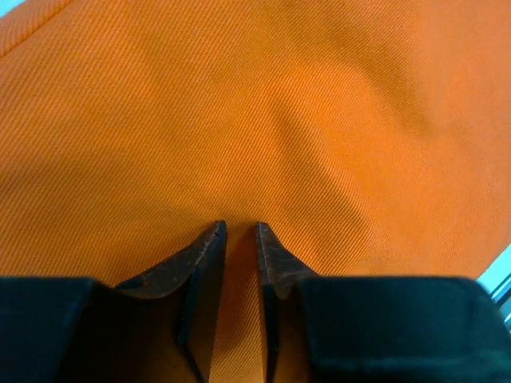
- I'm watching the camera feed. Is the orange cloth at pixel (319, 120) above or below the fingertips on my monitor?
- above
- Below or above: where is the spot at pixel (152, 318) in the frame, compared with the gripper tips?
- below
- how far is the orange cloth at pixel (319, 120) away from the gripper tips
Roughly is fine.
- 6 centimetres
